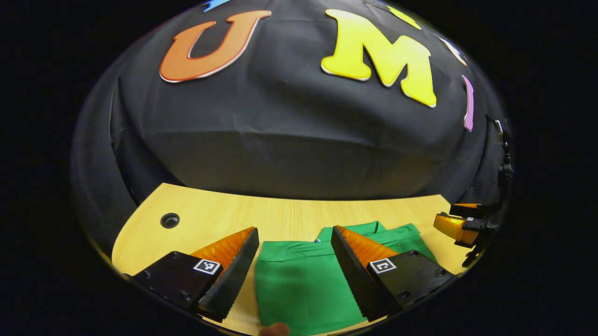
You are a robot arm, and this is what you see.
Question: From the camera's point of view, which is nearer: point (x=314, y=100) or point (x=374, y=161)?
Answer: point (x=314, y=100)

Question: How far away from the viewer does point (x=188, y=212) sit? Report lengths in mm. Number only.
Answer: 265

Question: Length of the straight line joining point (x=188, y=212) and point (x=374, y=161)? Report lengths in mm. Number only.
Answer: 469

Question: Report the depth value at point (x=207, y=98). Report lengths in mm. Number only.
Answer: 239

Question: Point (x=378, y=171) further away than point (x=371, y=122)?
Answer: yes

Question: Please report the distance between the lens and point (x=239, y=174). Report lengths in mm. Number only.
Answer: 337

Question: I'm wondering how far point (x=239, y=174) is from point (x=371, y=122). Report lengths in mm. Number only.
Answer: 330

